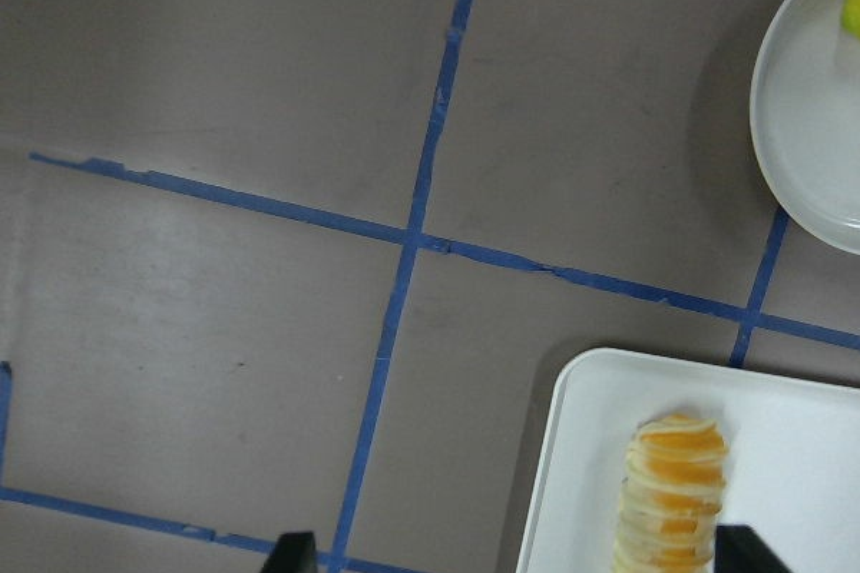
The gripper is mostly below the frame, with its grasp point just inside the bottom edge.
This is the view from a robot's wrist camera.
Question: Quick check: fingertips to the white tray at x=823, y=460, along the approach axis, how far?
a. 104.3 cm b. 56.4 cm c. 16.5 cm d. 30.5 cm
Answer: d. 30.5 cm

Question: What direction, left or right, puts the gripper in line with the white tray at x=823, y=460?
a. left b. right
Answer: b. right

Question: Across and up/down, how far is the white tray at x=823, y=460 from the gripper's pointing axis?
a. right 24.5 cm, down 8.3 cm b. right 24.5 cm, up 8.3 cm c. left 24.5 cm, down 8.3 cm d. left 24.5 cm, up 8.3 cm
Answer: a. right 24.5 cm, down 8.3 cm

